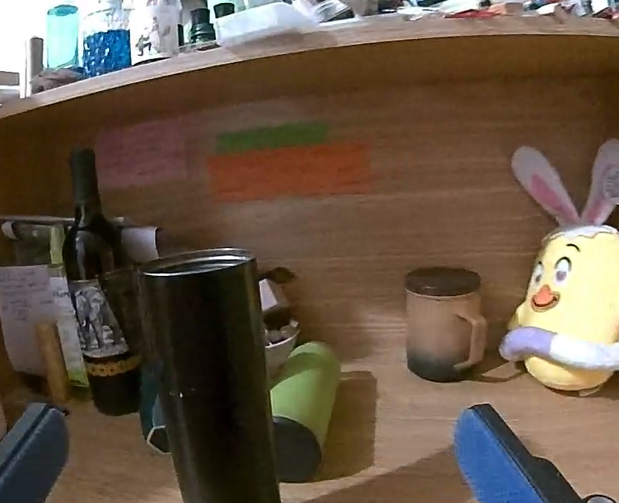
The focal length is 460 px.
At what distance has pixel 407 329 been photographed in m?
0.534

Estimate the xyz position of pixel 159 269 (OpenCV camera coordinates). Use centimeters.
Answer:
(-7.5, 0.9, 22.4)

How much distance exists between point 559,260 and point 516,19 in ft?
0.822

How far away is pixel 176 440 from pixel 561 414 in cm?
38.1

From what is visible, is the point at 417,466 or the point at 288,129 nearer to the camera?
the point at 417,466

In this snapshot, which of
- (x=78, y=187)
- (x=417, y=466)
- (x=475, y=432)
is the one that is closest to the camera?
(x=475, y=432)

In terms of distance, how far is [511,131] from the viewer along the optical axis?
516 millimetres

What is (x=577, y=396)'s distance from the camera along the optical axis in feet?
1.402

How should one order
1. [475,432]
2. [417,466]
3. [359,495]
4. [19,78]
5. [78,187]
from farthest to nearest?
1. [19,78]
2. [78,187]
3. [417,466]
4. [359,495]
5. [475,432]

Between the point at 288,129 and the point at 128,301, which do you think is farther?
the point at 288,129

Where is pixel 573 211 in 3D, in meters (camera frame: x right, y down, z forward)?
(0.308, -0.050, 0.475)

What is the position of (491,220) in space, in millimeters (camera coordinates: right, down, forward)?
(227, -40, 544)

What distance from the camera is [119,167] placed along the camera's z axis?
61.9 centimetres

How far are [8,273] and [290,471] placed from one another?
1.372ft

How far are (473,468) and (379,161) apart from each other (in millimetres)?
487

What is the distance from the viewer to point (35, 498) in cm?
7.7

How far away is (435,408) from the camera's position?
452mm

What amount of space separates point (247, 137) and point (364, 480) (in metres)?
0.426

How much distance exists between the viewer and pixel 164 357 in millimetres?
222

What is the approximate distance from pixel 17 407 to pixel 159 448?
0.785ft

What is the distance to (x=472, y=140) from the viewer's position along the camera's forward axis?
1.733ft

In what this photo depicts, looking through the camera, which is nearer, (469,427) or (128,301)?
(469,427)

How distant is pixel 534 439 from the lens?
1.216ft
